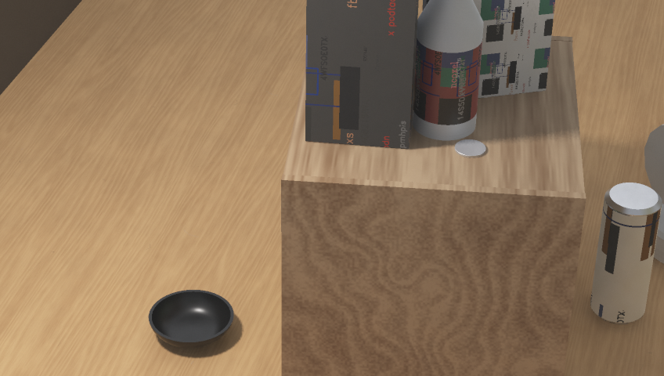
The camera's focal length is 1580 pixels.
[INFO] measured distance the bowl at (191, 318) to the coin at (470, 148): 0.36 metres
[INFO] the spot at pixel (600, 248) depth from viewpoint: 1.49 metres
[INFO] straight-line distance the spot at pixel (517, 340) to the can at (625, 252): 0.20 metres
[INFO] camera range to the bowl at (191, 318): 1.51 metres
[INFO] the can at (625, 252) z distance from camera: 1.47 metres
